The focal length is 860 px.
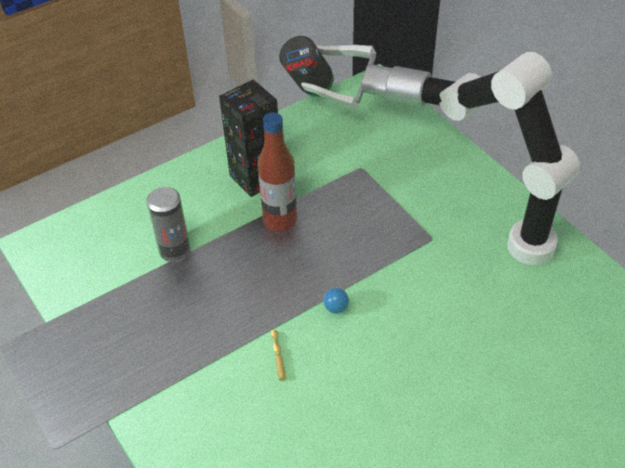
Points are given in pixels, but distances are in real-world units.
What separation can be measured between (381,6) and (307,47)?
45.56 inches

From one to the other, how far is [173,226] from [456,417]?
53.2 cm

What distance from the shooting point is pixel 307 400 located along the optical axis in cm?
127.7

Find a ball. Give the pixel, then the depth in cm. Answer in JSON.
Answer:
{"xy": [336, 300], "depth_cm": 134.9}

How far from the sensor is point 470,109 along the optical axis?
1499 millimetres

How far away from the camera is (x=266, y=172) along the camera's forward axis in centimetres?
139.0

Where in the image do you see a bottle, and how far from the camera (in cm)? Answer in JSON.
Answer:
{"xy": [276, 177], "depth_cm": 139.3}

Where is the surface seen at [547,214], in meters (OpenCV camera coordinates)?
(0.374, -0.032, 1.357)

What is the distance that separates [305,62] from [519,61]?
1.528 feet

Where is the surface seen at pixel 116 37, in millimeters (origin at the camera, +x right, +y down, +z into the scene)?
(-609, -613, 2710)

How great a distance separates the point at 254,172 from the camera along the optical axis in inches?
59.42

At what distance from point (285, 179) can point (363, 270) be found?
19.9 centimetres

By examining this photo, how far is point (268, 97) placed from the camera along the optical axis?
1.432 m

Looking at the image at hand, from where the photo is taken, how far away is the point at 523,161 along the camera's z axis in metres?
2.886

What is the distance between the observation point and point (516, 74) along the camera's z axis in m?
1.219

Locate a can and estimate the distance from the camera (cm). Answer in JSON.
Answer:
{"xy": [168, 224], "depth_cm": 137.6}

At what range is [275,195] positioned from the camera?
4.673ft

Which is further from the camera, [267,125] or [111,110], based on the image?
[111,110]

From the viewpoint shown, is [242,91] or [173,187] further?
[173,187]

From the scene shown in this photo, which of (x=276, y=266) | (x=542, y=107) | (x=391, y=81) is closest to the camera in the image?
(x=542, y=107)
